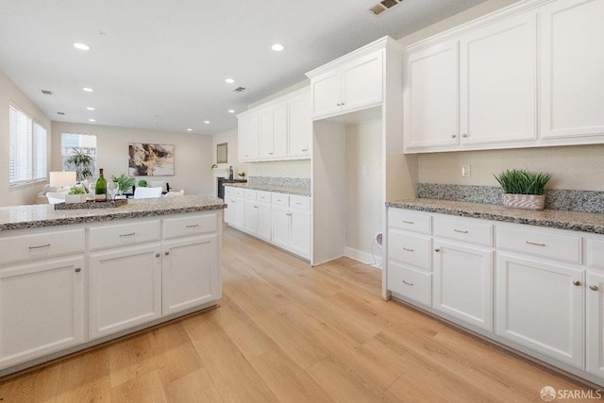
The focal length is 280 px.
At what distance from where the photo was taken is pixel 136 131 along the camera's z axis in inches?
358

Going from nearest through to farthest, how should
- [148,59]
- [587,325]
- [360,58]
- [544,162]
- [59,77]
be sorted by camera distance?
[587,325]
[544,162]
[360,58]
[148,59]
[59,77]

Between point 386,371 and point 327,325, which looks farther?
point 327,325

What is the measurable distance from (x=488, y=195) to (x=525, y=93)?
817 mm

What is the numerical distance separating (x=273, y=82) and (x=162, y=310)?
144 inches

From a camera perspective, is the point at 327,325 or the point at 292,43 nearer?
the point at 327,325

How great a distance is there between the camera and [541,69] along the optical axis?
1.88 metres

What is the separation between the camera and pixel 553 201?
6.71ft

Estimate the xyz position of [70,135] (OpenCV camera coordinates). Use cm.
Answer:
(-674, -192, 818)

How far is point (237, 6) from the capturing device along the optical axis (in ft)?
7.93

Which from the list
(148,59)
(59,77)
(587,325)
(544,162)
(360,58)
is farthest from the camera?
(59,77)

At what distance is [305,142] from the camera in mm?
3971

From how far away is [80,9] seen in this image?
8.12 ft

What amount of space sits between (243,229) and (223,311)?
2.88 metres

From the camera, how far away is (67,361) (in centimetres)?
174

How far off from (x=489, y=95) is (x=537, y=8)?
56 centimetres

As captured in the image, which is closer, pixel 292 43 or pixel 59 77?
pixel 292 43

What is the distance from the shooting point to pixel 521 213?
1.85 meters

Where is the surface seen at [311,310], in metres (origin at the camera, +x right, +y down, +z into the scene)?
(0.09, 0.93, 2.42)

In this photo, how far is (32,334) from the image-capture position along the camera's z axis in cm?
161

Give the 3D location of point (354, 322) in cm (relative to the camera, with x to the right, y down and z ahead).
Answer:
(41, 95, 222)

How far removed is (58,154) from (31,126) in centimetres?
260

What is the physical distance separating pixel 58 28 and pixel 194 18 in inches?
56.3
